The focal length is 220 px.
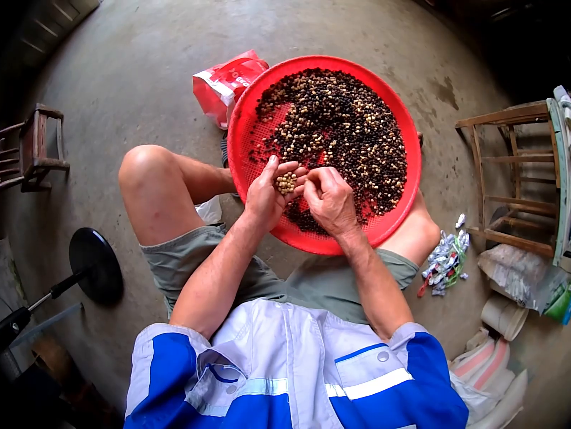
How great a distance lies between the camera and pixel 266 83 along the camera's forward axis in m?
0.417

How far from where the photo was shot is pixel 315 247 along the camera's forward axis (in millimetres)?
442

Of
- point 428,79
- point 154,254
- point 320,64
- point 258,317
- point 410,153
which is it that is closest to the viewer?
point 258,317

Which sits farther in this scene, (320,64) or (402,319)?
(320,64)

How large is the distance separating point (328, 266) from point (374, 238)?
129mm

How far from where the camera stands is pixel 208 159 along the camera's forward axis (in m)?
0.694

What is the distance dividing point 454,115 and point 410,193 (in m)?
0.763

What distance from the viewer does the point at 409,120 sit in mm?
451

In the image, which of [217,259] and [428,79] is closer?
[217,259]

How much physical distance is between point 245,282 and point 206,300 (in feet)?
0.444

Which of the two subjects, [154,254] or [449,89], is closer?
[154,254]

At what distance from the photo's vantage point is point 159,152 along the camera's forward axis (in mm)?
294

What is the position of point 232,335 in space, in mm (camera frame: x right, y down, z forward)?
(-91, 200, 318)

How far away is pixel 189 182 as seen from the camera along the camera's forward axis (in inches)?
14.98

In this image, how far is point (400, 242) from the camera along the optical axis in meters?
0.444

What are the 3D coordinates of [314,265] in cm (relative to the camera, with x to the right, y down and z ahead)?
(6.9, 12.4, 52.5)

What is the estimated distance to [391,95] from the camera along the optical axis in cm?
44.8

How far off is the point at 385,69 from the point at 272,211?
2.745 feet

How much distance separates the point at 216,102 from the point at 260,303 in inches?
23.92

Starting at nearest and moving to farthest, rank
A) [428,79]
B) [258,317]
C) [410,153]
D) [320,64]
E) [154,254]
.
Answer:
[258,317], [154,254], [320,64], [410,153], [428,79]

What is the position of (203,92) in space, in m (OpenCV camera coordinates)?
(-0.264, -0.382, 0.581)

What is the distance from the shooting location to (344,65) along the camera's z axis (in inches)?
16.91

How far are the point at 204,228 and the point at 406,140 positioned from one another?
514 mm
